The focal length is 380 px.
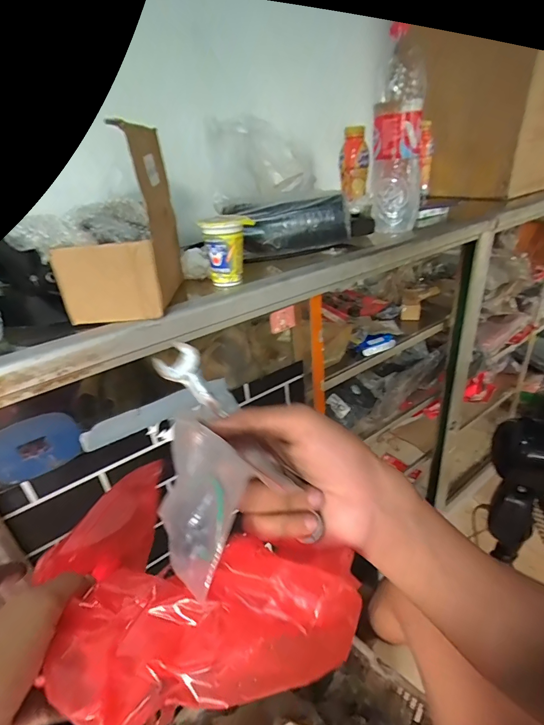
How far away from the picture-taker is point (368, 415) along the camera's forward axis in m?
0.95

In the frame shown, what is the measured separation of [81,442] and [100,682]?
327mm

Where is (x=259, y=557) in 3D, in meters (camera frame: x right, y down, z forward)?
(-0.007, 0.108, 0.212)

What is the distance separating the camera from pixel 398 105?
27.04 inches

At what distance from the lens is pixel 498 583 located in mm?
275

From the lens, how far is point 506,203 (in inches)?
36.93

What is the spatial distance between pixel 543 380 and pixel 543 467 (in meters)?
1.06

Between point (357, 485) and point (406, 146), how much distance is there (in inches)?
26.42

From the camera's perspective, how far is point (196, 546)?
0.19m

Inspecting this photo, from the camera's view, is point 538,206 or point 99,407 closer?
point 99,407

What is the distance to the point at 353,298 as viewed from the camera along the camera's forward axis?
1056 millimetres

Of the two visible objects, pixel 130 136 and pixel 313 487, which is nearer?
pixel 313 487

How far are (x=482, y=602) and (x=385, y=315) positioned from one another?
0.77 metres

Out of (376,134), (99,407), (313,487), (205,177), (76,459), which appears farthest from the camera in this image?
(205,177)

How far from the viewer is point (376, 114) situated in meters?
0.70

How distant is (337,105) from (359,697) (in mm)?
1328

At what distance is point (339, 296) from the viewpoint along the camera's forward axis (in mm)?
1034

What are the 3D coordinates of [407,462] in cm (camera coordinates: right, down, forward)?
(53.6, 39.9, 152.1)

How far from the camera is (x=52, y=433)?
44.3 centimetres

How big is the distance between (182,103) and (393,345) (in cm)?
66.7

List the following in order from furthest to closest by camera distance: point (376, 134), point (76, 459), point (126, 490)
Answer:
point (376, 134) → point (76, 459) → point (126, 490)

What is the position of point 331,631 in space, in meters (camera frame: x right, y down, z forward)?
(0.031, 0.139, 0.198)

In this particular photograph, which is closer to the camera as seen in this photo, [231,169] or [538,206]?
[231,169]
